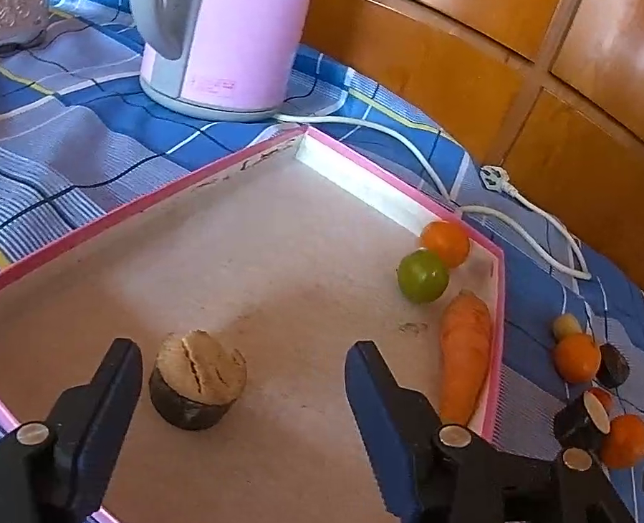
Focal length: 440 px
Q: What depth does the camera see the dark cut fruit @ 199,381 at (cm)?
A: About 14.1 centimetres.
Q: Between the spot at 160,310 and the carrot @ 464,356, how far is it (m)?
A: About 0.150 metres.
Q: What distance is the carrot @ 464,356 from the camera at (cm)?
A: About 21.6 centimetres.
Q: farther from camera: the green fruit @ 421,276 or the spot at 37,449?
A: The green fruit @ 421,276.
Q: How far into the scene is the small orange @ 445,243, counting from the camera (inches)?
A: About 12.0 inches.
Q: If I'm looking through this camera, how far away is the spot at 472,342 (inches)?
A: About 8.8 inches.
